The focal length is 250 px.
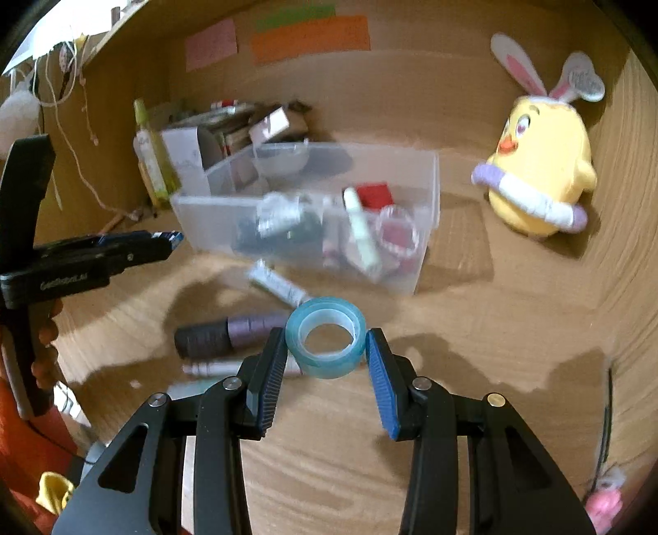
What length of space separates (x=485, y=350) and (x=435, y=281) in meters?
0.077

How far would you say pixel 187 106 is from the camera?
0.421 metres

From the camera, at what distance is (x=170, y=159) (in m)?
0.353

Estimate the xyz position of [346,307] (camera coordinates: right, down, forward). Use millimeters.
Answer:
(11, 17, 126)

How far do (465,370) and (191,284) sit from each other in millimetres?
261

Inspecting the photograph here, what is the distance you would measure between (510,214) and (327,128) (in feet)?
1.032

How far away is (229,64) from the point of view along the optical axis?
334 mm

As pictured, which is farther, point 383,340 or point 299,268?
point 299,268

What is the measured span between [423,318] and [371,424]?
0.300 ft

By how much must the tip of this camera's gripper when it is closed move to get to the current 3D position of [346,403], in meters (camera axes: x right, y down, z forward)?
(0.013, 0.046, 0.016)

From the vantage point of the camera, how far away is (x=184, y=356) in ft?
0.552

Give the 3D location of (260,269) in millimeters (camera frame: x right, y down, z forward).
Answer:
(-58, -4, 231)

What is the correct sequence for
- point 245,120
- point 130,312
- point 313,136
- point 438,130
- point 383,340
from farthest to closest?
point 313,136
point 245,120
point 438,130
point 130,312
point 383,340

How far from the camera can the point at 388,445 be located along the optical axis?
0.398 ft

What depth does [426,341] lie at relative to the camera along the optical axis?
0.171 metres

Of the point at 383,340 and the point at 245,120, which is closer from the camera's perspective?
the point at 383,340

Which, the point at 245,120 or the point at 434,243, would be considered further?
the point at 245,120

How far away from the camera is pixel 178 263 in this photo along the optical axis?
272 mm

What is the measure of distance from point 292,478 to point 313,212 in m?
0.176

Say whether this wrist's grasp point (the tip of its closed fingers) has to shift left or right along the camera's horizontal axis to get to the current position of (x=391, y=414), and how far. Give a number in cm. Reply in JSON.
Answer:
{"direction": "right", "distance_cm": 2.0}

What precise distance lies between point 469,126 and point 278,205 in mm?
321

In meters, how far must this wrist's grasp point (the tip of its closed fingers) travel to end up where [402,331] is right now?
0.077

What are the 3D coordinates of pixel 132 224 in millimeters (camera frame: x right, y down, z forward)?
(-370, -95, 382)

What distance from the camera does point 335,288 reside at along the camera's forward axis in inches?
8.62

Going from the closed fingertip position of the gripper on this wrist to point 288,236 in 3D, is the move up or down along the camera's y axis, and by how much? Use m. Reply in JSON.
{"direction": "up", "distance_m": 0.068}

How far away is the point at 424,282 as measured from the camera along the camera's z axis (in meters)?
0.213

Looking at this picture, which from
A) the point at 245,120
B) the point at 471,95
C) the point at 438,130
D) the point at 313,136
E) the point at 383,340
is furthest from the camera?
the point at 313,136
